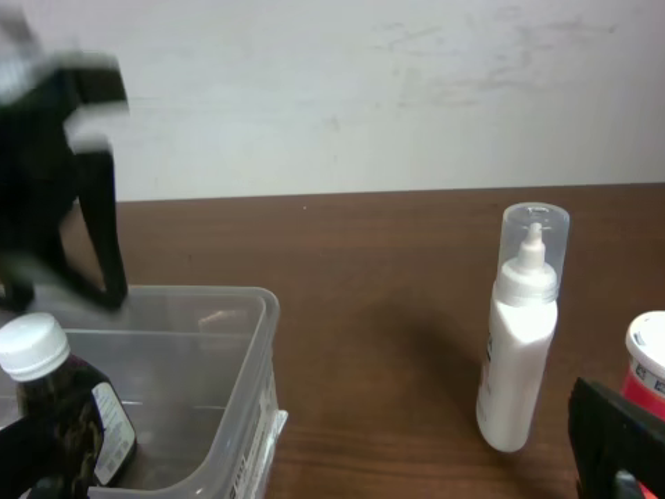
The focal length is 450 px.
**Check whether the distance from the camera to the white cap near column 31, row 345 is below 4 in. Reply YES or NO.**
NO

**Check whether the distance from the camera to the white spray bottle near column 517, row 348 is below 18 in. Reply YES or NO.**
YES

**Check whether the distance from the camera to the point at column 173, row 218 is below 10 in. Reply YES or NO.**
NO

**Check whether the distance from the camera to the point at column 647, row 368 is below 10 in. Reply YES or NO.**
YES

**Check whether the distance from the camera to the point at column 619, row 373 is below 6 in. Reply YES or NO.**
NO

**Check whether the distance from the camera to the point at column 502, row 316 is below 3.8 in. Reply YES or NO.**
NO

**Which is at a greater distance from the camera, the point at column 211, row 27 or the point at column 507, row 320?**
I'd go with the point at column 211, row 27.

